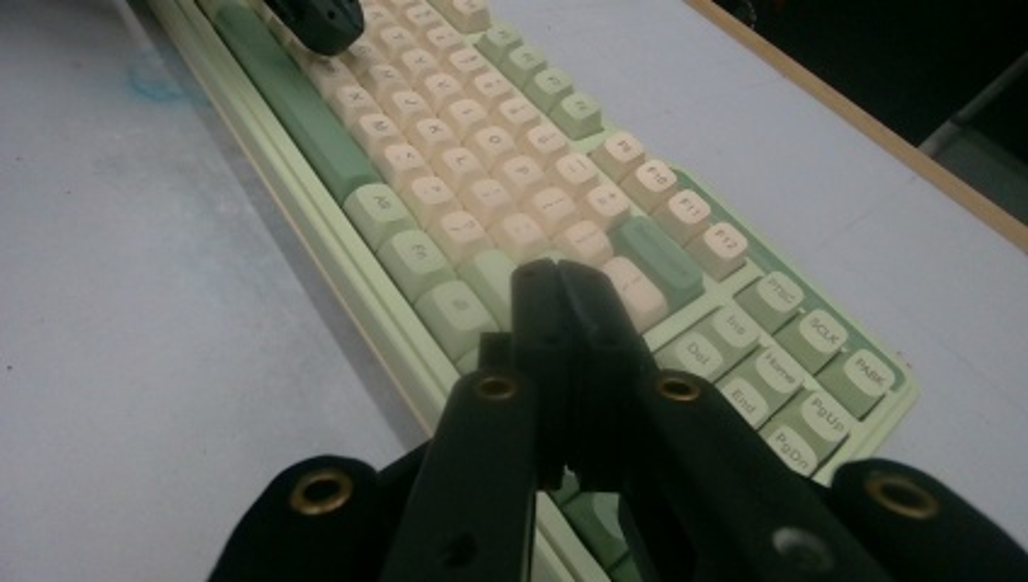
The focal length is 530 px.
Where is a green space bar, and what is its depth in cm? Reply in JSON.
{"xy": [345, 168], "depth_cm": 18.2}
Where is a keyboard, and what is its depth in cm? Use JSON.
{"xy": [452, 168], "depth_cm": 19.4}
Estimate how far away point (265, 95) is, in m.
0.20
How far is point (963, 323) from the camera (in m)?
0.27
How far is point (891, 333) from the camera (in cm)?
25.3
